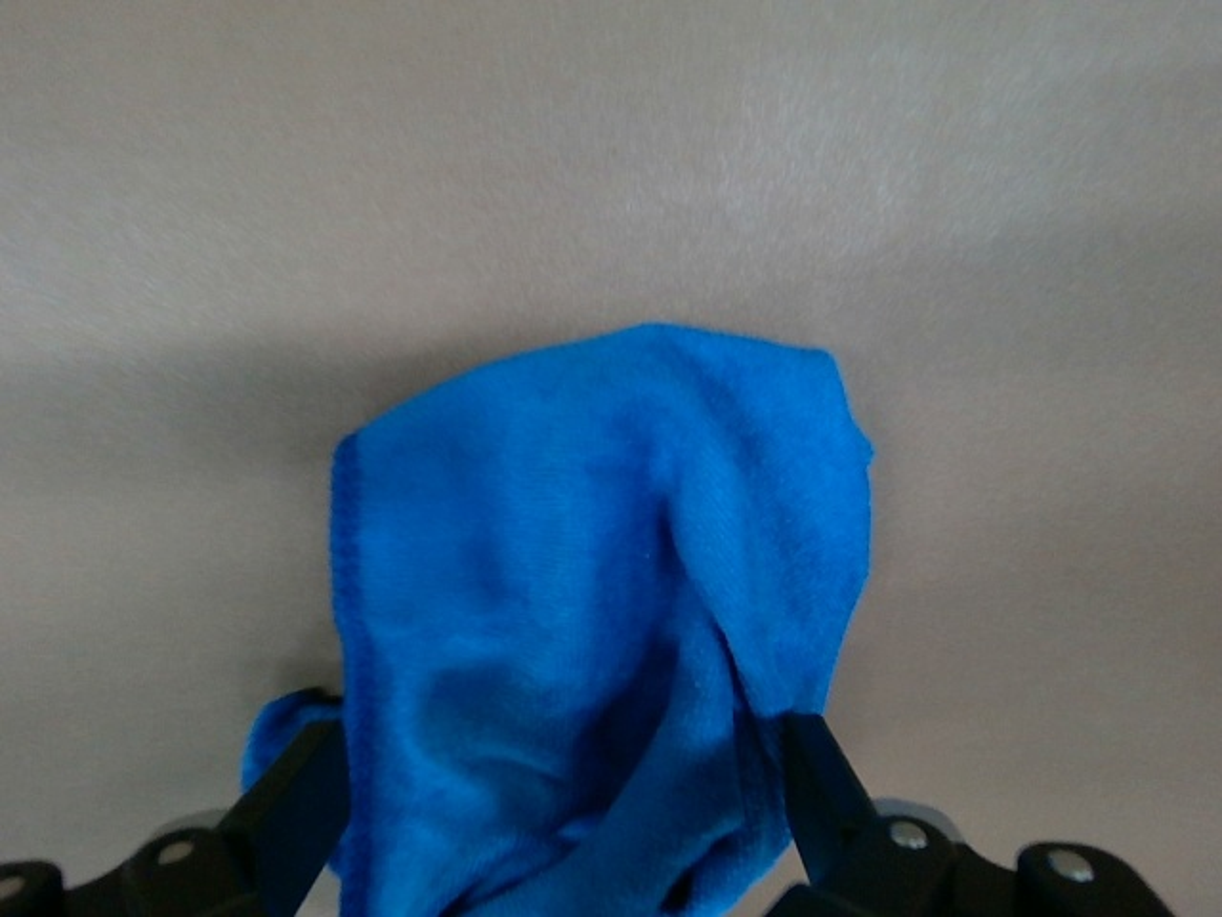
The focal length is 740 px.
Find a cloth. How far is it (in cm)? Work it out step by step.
Location: (611, 553)
Opposite edges: (333, 560), (823, 704)
Apparent size = √((823 - 333)² + (704 - 560)²) = 511 px
True size ≈ 10.2 cm
Depth = focal length · true size / apparent size = 740 · 10.2 / 511 = 14.8 cm
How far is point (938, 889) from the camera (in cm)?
9.4
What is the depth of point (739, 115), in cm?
14.6
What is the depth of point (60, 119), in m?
0.145
